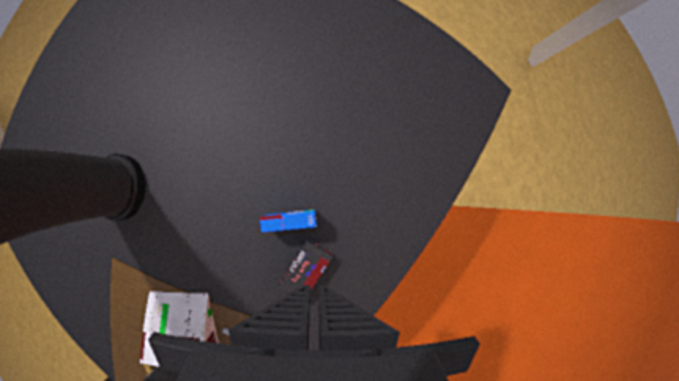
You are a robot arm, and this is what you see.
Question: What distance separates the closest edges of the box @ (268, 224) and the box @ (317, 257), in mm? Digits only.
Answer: 17

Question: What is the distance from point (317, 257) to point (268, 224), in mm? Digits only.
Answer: 65

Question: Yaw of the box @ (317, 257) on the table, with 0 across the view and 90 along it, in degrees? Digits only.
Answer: 58

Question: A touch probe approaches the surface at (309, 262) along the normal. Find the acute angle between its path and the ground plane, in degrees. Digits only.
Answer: 90

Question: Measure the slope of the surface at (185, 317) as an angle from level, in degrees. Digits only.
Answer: 39

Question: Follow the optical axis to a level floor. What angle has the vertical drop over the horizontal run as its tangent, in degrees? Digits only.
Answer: 84

